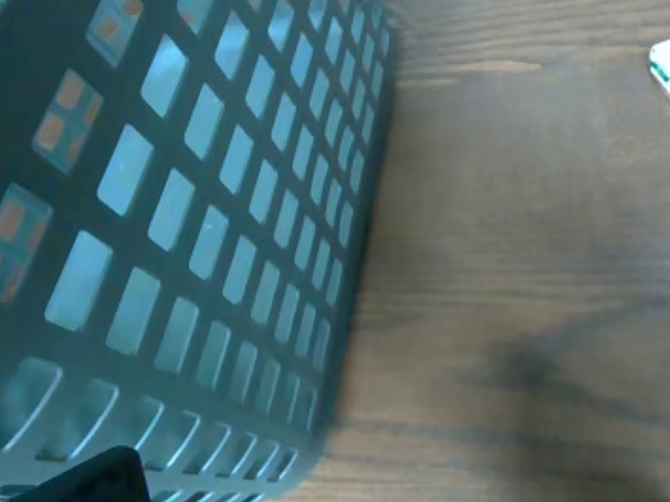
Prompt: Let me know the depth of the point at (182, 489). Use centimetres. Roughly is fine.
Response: ~23 cm.

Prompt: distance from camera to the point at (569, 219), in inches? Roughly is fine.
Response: ~14 in.

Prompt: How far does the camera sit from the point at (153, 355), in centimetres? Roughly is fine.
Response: ~20 cm.

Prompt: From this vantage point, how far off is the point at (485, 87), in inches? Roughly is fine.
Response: ~16 in.

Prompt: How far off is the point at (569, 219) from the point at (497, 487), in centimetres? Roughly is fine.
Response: ~16 cm.

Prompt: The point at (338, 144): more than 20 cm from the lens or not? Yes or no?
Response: Yes.

